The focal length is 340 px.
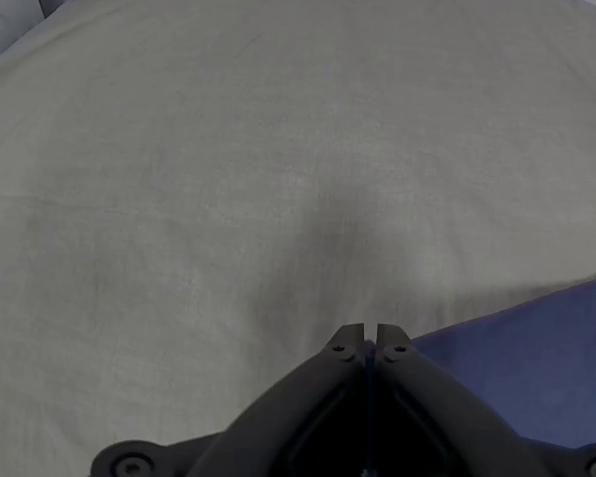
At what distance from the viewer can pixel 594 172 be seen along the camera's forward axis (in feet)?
0.78

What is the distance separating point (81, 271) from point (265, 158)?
17.8 centimetres

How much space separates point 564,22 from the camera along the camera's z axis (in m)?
0.43

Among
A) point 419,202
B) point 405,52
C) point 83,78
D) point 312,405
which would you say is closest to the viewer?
point 312,405

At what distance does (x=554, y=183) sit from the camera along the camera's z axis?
0.778ft

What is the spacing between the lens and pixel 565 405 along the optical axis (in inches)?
5.39

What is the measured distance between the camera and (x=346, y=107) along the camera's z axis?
310 mm

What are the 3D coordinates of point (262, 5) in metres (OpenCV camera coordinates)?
(-0.076, -0.381, 0.485)

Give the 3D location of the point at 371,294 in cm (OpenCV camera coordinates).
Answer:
(4.5, 3.6, 21.4)

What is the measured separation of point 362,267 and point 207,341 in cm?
11.1

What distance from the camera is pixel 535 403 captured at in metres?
0.14

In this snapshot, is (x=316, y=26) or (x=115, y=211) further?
(x=316, y=26)

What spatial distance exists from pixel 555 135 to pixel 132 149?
42.6 centimetres

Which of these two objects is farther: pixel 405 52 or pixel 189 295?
pixel 405 52

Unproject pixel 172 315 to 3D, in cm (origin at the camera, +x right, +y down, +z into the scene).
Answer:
(-8.5, 5.2, 22.1)

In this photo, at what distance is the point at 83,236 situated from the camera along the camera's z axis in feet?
0.85

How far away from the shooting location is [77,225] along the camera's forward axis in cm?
26.7

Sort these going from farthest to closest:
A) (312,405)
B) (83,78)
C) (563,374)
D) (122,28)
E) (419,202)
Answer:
(122,28), (83,78), (419,202), (563,374), (312,405)

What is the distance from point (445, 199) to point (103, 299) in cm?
26.7

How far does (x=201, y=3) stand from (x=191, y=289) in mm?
553

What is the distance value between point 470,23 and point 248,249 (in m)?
0.49

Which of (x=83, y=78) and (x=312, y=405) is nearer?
(x=312, y=405)

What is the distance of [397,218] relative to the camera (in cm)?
23.9
